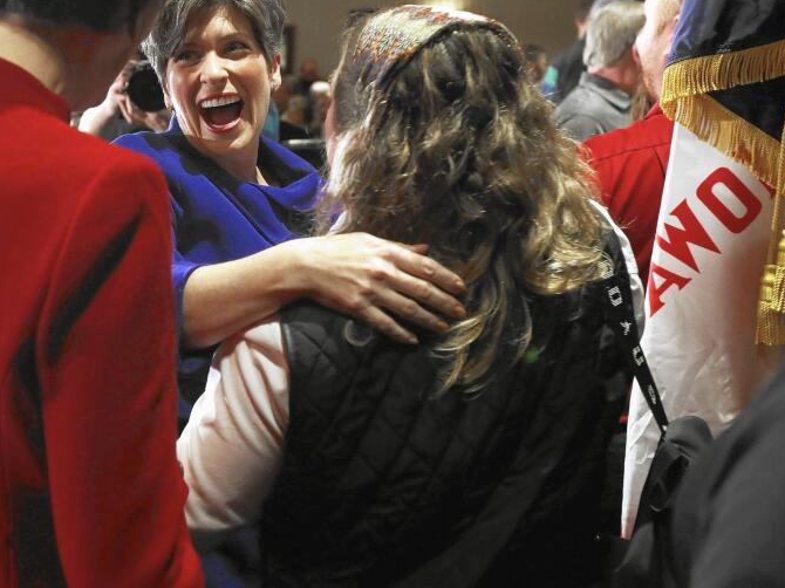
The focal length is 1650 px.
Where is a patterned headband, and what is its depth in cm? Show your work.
Position in the image: (408, 38)
Opposite edges: (352, 56), (497, 21)
Apparent size = √((497 - 352)² + (56 - 21)²) = 149 px
Actual size ≈ 13.2 cm
Depth = focal length · actual size / apparent size = 1650 · 13.2 / 149 = 146.2 cm
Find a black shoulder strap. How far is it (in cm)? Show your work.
Position in the image: (630, 334)
Opposite edges: (609, 231), (663, 432)
Apparent size = √((663 - 609)² + (432 - 231)²) = 208 px
Actual size ≈ 19.0 cm
Depth = focal length · actual size / apparent size = 1650 · 19.0 / 208 = 150.7 cm
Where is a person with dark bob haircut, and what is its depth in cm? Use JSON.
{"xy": [257, 182], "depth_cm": 194.9}
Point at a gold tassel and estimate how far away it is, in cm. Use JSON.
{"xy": [777, 293], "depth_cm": 185.4}
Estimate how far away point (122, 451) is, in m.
1.206
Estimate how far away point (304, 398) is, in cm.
141.2
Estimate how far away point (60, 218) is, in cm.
117.4
